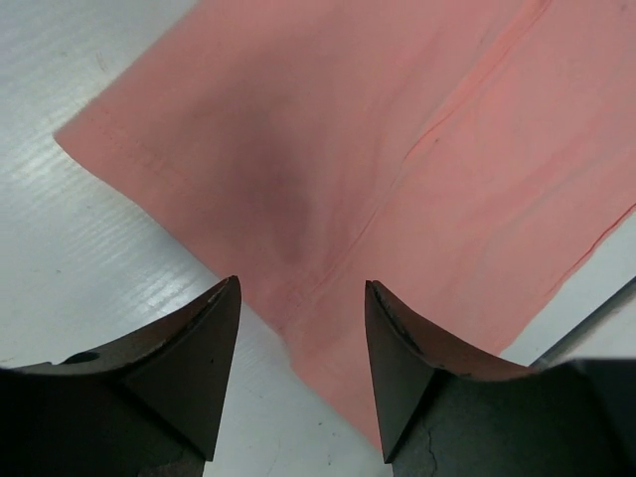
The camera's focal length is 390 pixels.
The range from the camera to the cloth at (397,149) is 9 inches.
The range from the camera to the surface at (107,396) is 2 inches.
The range from the camera to the surface at (431,295) is 10 inches.
